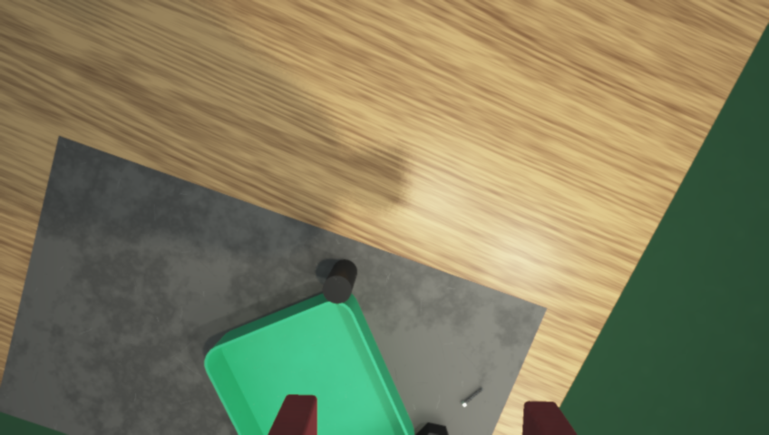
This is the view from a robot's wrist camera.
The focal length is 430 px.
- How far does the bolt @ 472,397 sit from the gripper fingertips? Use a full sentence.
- The bolt @ 472,397 sits 404 millimeters from the gripper's fingertips.
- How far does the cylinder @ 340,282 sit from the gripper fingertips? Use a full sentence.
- The cylinder @ 340,282 sits 289 millimeters from the gripper's fingertips.
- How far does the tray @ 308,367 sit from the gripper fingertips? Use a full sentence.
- The tray @ 308,367 sits 396 millimeters from the gripper's fingertips.
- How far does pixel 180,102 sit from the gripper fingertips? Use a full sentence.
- Pixel 180,102 sits 448 millimeters from the gripper's fingertips.
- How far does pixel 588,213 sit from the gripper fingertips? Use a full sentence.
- Pixel 588,213 sits 405 millimeters from the gripper's fingertips.
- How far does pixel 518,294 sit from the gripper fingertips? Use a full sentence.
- Pixel 518,294 sits 379 millimeters from the gripper's fingertips.
